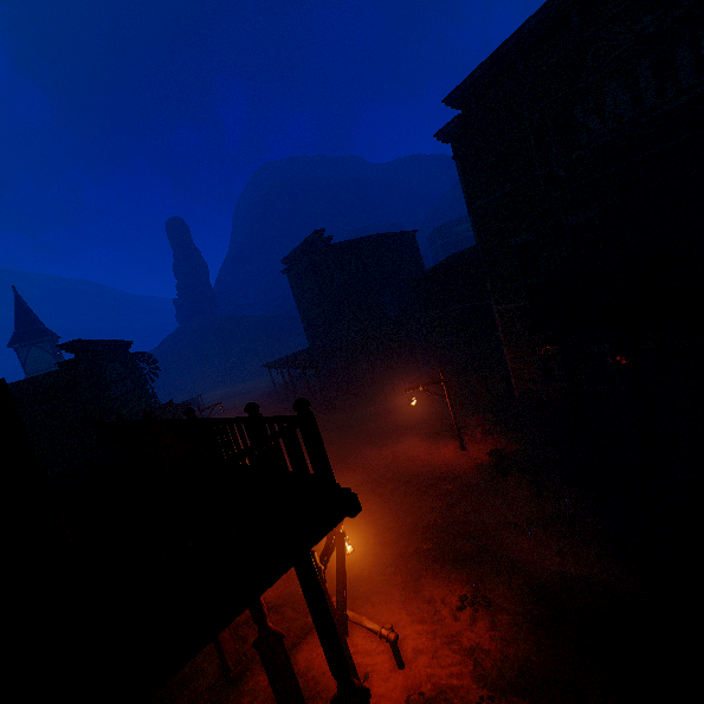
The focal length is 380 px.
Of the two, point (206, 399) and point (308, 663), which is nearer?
point (308, 663)

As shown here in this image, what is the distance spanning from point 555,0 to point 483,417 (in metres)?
14.6

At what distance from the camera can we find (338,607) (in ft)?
19.5

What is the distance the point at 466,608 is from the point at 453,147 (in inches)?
584

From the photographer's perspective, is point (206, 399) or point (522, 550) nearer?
point (522, 550)

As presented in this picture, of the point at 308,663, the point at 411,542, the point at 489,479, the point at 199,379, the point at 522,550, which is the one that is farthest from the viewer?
the point at 199,379

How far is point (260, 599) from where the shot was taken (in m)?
5.24

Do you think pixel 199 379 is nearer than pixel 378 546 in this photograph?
No

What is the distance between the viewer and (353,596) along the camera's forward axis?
9.26 metres

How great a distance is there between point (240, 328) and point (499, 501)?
69332 mm

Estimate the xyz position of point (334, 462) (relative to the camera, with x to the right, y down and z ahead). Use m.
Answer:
(-0.85, 5.23, 18.00)

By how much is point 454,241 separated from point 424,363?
35512mm

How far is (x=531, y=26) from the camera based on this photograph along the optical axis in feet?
35.4

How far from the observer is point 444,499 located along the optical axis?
40.2 ft

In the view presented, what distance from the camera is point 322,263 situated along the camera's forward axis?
29.3 meters

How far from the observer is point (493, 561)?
9.10 m

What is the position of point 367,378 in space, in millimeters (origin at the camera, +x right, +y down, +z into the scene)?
(1157, 1954, 28883)

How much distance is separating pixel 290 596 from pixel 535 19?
17012 mm

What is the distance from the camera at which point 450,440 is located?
54.2 feet

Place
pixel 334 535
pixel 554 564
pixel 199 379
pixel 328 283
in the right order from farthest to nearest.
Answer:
pixel 199 379
pixel 328 283
pixel 554 564
pixel 334 535

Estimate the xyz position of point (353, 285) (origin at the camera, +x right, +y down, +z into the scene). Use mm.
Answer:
(74, -5025, 28610)

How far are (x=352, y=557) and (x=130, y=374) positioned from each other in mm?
19152

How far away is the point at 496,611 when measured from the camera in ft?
25.5
